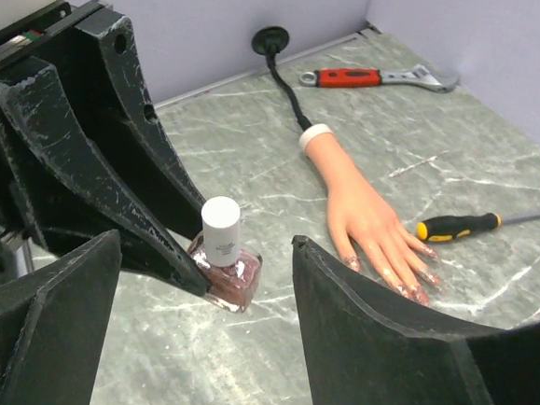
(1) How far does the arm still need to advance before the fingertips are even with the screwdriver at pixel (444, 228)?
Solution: ~19.5 centimetres.
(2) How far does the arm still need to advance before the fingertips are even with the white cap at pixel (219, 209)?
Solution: ~1.7 centimetres.
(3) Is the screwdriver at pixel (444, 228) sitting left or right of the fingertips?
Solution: Right.
